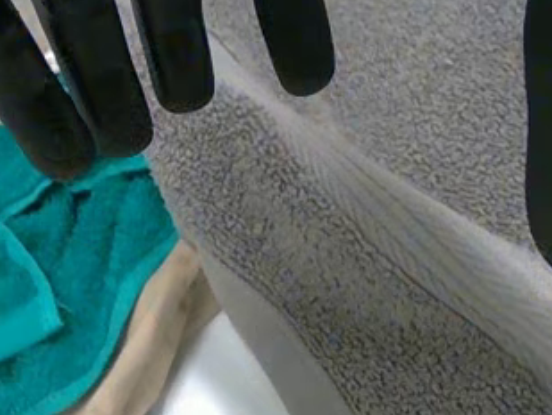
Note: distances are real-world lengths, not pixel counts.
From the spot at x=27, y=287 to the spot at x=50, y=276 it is 1.0 centimeters.
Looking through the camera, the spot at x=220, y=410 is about 26.0 centimeters away.
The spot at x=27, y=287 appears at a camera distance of 29.1 centimeters.
